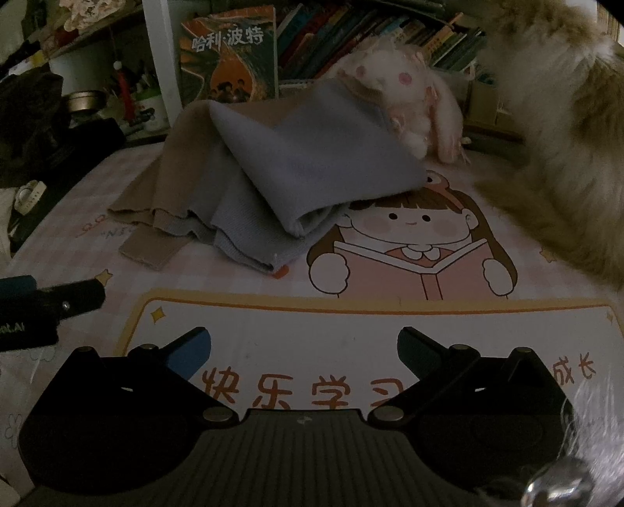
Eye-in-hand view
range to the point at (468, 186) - 33.2cm.
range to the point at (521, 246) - 25.3cm.
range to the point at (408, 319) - 20.8cm.
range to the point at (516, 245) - 25.5cm.
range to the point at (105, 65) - 56.2cm.
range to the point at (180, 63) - 38.6cm.
